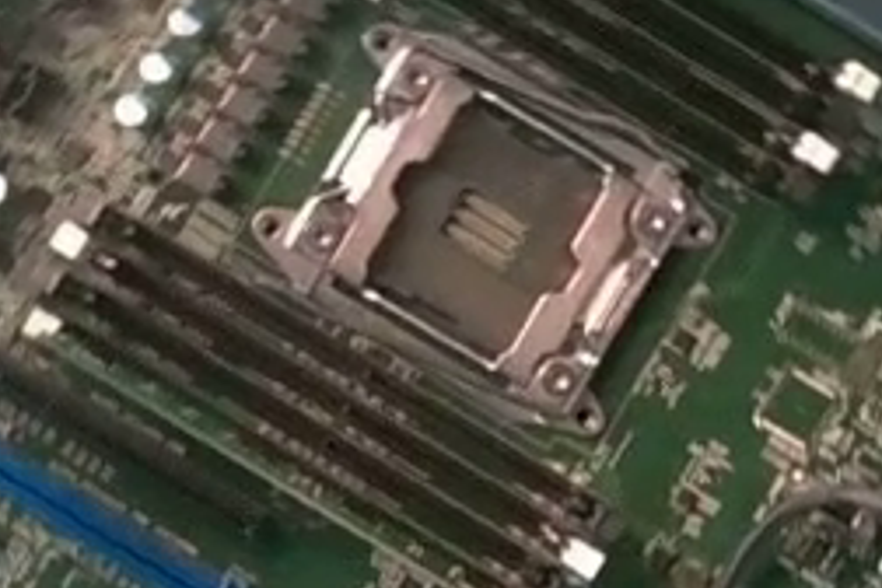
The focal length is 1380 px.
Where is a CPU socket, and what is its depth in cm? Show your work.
Pixel: (484, 211)
Opposite edges: (342, 145), (638, 297)
Span in pixels = √((638 − 342)² + (297 − 145)²) = 333 px
Actual span ≈ 8.4 cm
Distance = focal length × actual span / span in pixels = 1380 × 8.4 / 333 = 34.8 cm
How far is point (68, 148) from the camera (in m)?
0.36
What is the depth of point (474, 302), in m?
0.35
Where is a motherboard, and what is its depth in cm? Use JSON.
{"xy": [376, 246], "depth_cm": 34.6}
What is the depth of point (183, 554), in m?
0.35
